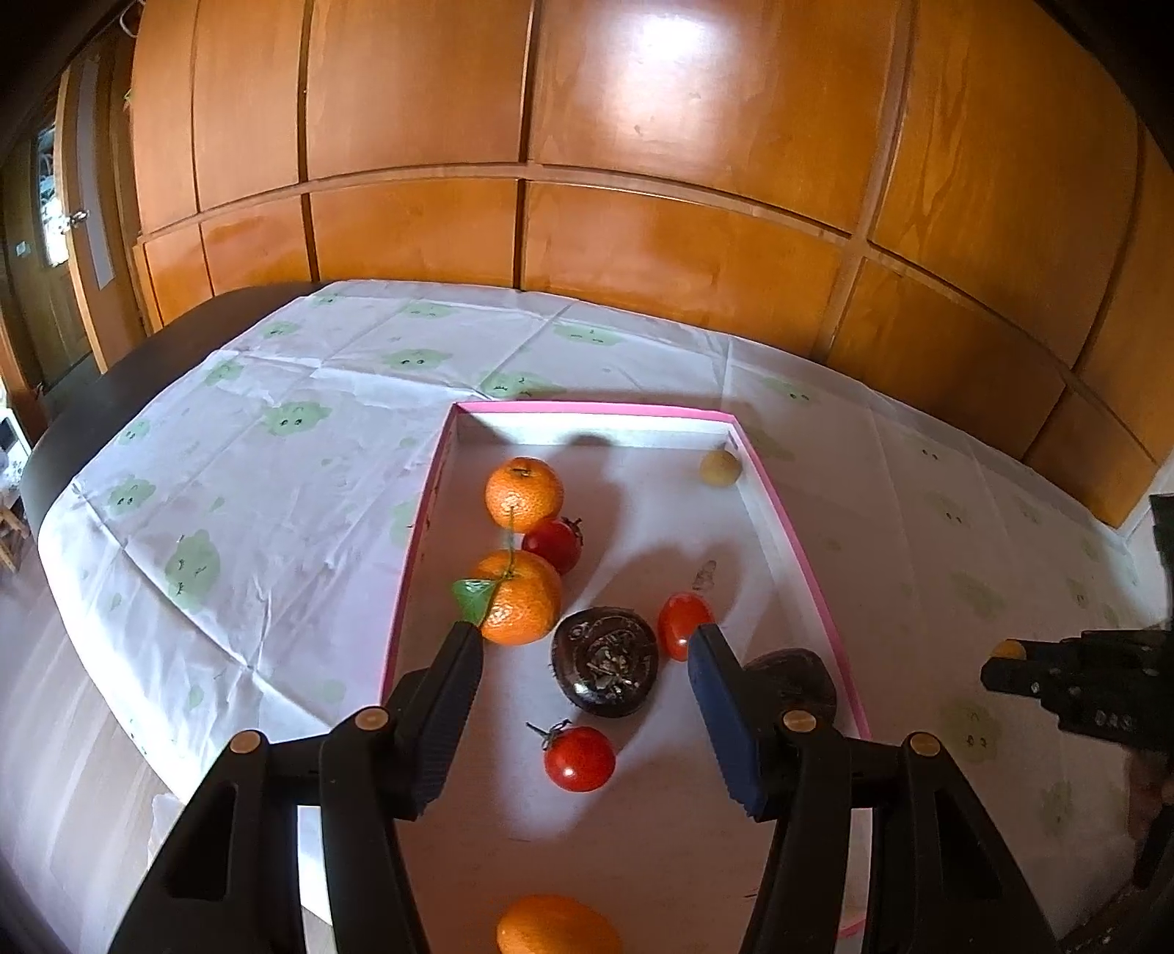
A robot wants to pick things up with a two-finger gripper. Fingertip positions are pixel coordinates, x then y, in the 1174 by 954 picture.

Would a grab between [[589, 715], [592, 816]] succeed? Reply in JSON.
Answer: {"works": true}

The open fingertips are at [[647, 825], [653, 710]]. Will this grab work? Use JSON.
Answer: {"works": false, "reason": "misses"}

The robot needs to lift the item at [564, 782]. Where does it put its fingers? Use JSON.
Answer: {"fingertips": [[514, 743], [638, 784]]}

